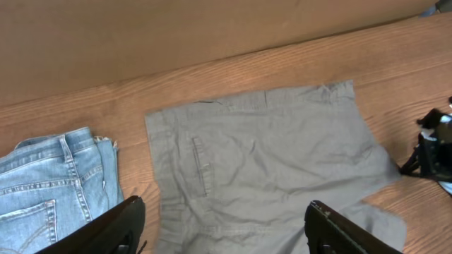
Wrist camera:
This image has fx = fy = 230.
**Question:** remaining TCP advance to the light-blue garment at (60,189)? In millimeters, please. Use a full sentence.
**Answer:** In the gripper's forward direction, the gap from the tips to the light-blue garment at (60,189) measures 244 millimeters.

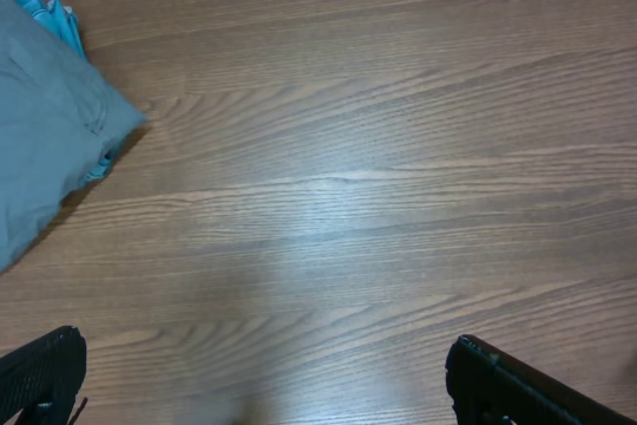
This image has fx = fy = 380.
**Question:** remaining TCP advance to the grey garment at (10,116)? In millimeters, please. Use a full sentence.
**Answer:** In the gripper's forward direction, the gap from the tips to the grey garment at (10,116) measures 331 millimeters.

